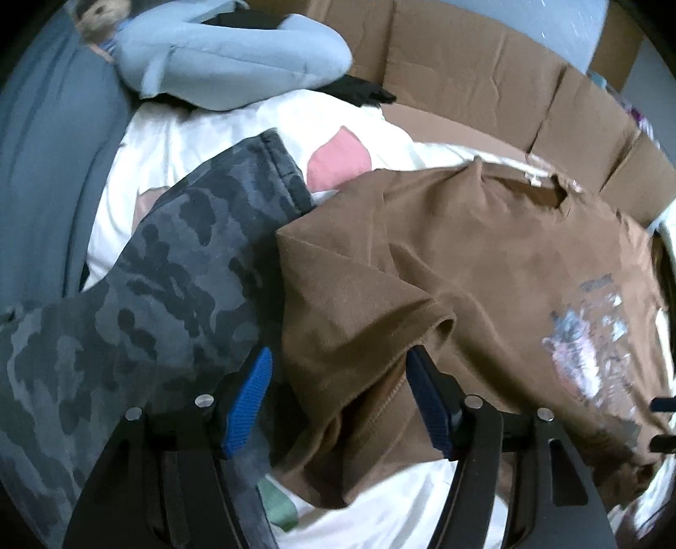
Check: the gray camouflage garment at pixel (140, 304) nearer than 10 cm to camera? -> no
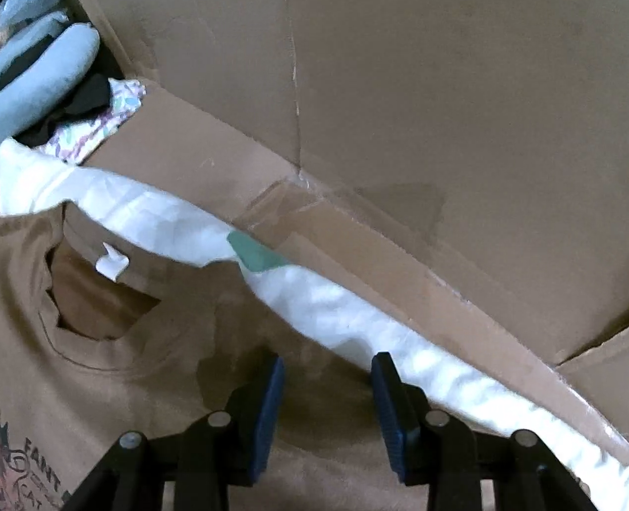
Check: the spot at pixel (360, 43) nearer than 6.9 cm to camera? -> no
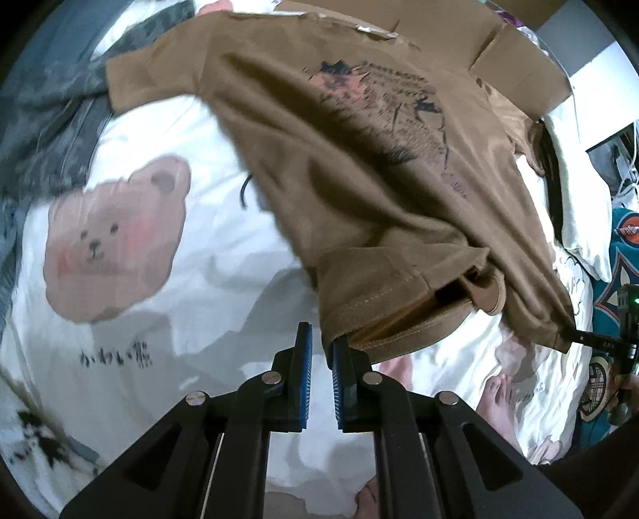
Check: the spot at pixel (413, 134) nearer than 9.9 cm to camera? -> no
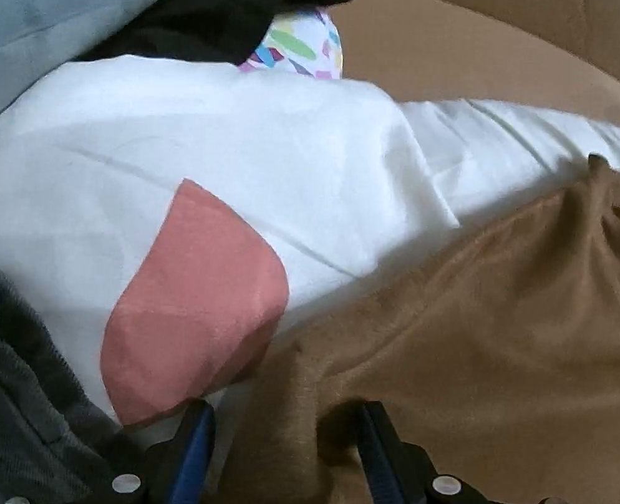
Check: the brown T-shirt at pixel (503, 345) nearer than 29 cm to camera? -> yes
